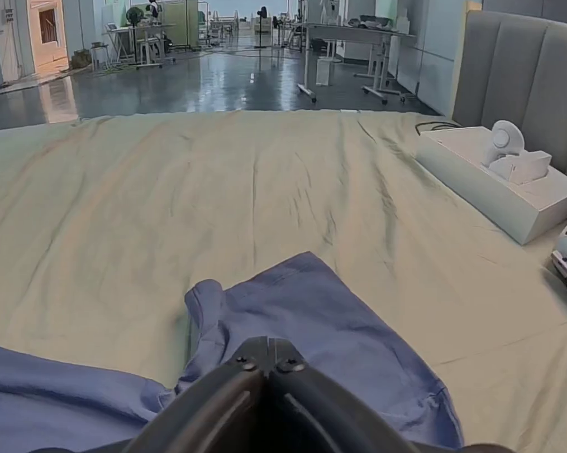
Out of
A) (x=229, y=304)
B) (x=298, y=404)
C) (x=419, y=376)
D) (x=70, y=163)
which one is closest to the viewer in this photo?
(x=298, y=404)

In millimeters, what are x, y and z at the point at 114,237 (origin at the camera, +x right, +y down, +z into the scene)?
(-220, 16, 377)

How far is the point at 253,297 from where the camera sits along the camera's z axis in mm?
313

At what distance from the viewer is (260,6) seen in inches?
219.28

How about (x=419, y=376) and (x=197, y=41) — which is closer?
(x=419, y=376)

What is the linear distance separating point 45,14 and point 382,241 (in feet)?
27.403

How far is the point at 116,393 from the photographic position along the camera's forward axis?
0.214 meters

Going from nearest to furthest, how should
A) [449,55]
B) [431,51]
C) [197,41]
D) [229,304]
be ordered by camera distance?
1. [229,304]
2. [449,55]
3. [431,51]
4. [197,41]

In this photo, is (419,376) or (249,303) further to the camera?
(249,303)

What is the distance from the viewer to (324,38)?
2.656 meters

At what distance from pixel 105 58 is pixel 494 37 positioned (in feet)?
22.320

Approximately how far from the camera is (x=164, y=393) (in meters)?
0.223

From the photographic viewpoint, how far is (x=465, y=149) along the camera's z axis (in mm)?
514

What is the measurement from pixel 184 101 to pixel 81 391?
3292 mm

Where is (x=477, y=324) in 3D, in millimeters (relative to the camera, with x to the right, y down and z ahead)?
(205, 106, 289)

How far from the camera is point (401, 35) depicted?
9.041 feet

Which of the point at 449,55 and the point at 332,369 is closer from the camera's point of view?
the point at 332,369

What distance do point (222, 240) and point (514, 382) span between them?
36.1 centimetres

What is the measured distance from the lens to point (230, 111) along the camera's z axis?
2.727ft

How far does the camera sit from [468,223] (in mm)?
429

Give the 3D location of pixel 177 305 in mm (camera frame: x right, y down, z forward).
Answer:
(-105, 80, 301)

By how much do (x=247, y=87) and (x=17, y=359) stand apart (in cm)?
364.3

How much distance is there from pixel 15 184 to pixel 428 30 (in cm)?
360.5
